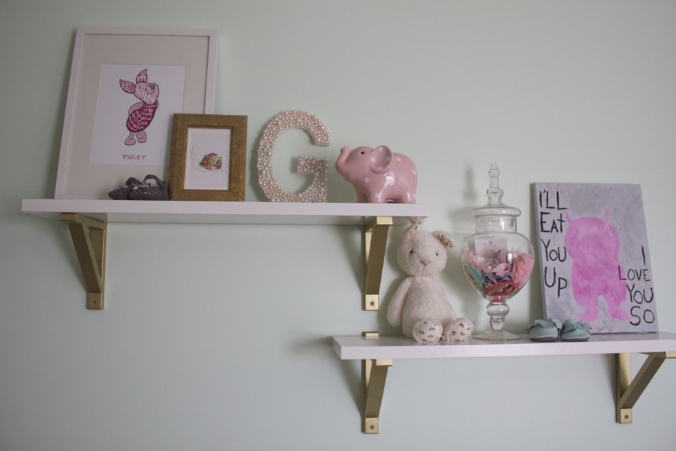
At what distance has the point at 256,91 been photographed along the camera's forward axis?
110 cm

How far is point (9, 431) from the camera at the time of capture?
98cm

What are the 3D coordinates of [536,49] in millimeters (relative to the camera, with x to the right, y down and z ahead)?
(498, -442, 1186)

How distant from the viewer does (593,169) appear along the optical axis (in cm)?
116

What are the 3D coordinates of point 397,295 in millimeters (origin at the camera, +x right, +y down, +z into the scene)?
(129, 151, 1020)

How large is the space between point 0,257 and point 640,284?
1.44m

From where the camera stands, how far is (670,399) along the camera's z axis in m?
1.12

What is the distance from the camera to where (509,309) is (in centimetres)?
108

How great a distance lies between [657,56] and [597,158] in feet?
1.08

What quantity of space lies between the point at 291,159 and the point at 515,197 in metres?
0.54

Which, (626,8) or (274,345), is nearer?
(274,345)

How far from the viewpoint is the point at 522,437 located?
1.06 metres

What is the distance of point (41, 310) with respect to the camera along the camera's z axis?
1010 millimetres

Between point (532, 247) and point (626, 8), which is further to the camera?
point (626, 8)

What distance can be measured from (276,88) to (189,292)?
0.50 metres

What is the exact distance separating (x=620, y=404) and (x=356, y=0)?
1128 mm

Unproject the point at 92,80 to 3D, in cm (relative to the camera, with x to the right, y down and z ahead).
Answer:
(-55, -32, 106)

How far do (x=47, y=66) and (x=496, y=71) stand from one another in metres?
1.06

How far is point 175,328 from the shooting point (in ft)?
3.34

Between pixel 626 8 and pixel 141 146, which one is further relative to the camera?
pixel 626 8

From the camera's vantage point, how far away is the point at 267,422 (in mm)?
1009
